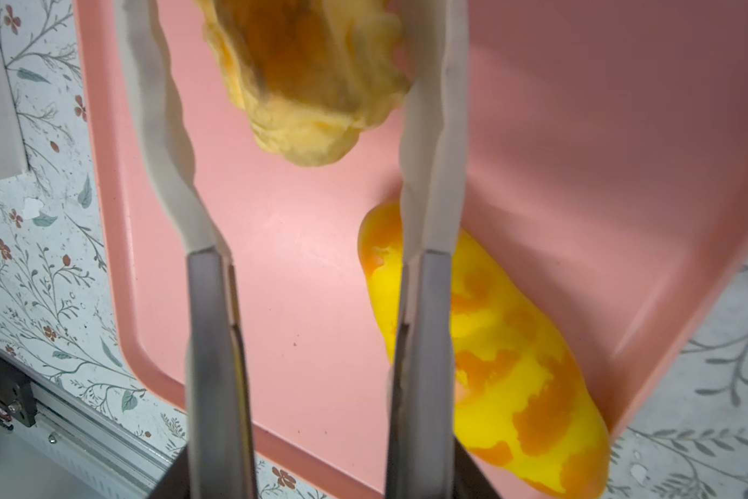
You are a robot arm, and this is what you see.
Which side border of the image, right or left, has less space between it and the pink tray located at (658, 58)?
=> right
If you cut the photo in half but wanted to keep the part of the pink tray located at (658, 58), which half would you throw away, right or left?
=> left
